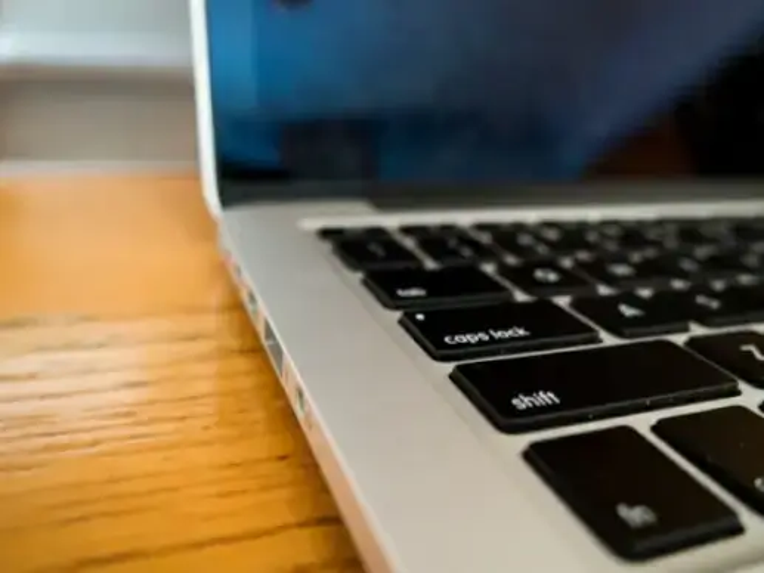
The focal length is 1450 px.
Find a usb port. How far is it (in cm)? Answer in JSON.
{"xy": [274, 347], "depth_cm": 22.0}
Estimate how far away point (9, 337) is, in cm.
23.5
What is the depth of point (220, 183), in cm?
29.3
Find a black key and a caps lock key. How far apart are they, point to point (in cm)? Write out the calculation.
Black key: pixel (590, 384), depth ≈ 19.8 cm
Caps lock key: pixel (495, 330), depth ≈ 21.5 cm
Difference across the image ≈ 1.3 cm
Depth difference = 21.5 - 19.8 = 1.7 cm
Distance = sqrt(difference across the image^2 + depth difference^2) = sqrt(1.3^2 + 1.7^2) = 2.1 cm
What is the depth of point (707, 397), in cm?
20.1
